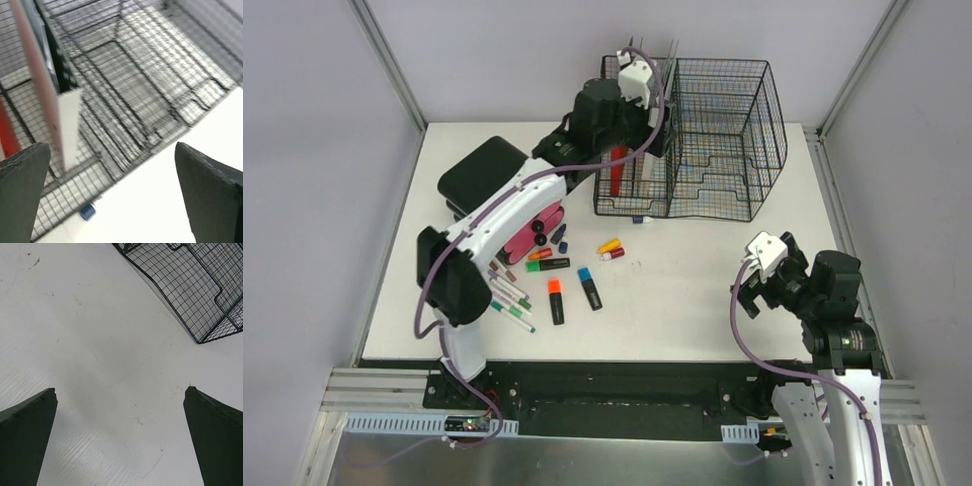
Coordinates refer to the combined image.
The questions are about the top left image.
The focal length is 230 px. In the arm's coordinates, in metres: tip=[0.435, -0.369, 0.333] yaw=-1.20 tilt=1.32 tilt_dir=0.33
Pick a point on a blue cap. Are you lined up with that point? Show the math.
Blue cap: at (87, 211)
Going straight down, the gripper lands at: (84, 199)
Gap right in the picture ≈ 0.005 m
Gap up in the picture ≈ -0.023 m
Picture right, in the arm's axes = (cos(yaw), sin(yaw)) = (cos(-1.20), sin(-1.20)) = (0.362, -0.932)
Picture up, in the arm's axes = (-sin(yaw), cos(yaw)) = (0.932, 0.362)
Move = gap right × picture right + gap up × picture up = 0.005 × (0.362, -0.932) + (-0.023) × (0.932, 0.362) = (-0.020, -0.013) m
Goal = tip + move = (0.435, -0.369) + (-0.020, -0.013) = (0.415, -0.382) m
Distance to move = √((-0.020)² + (-0.013)²) = 0.024 m
Lined up (within 0.02 m)? 0.024 ≥ 0.02, so no
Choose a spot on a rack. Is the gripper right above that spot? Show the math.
Rack: at (139, 86)
Going straight down, the gripper lands at: (84, 199)
Gap right in the picture ≈ 0.116 m
Gap up in the picture ≈ 0.259 m
Picture right, in the arm's axes = (cos(yaw), sin(yaw)) = (cos(-1.20), sin(-1.20)) = (0.362, -0.932)
Picture up, in the arm's axes = (-sin(yaw), cos(yaw)) = (0.932, 0.362)
Move = gap right × picture right + gap up × picture up = 0.116 × (0.362, -0.932) + 0.259 × (0.932, 0.362) = (0.283, -0.014) m
Goal = tip + move = (0.435, -0.369) + (0.283, -0.014) = (0.718, -0.383) m
Distance to move = √(0.283² + (-0.014)²) = 0.283 m
Lined up (within 0.02 m)? 0.283 ≥ 0.02, so no
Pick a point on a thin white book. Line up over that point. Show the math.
Thin white book: at (63, 117)
Going straight down, the gripper lands at: (84, 199)
Gap right in the picture ≈ -0.034 m
Gap up in the picture ≈ 0.031 m
Picture right, in the arm's axes = (cos(yaw), sin(yaw)) = (cos(-1.20), sin(-1.20)) = (0.362, -0.932)
Picture up, in the arm's axes = (-sin(yaw), cos(yaw)) = (0.932, 0.362)
Move = gap right × picture right + gap up × picture up = -0.034 × (0.362, -0.932) + 0.031 × (0.932, 0.362) = (0.017, 0.043) m
Goal = tip + move = (0.435, -0.369) + (0.017, 0.043) = (0.452, -0.326) m
Distance to move = √(0.017² + 0.043²) = 0.046 m
Lined up already (within 0.02 m)? 0.046 ≥ 0.02, so no
